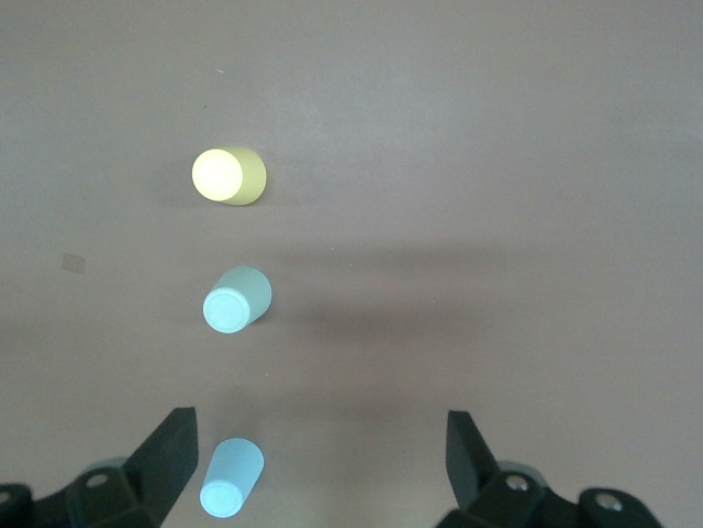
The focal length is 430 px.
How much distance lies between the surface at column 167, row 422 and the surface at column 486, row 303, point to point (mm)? Roughly 499 mm.
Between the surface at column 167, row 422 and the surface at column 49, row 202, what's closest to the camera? It looks like the surface at column 167, row 422 is nearer.
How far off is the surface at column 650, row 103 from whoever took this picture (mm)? Depth: 524 mm.
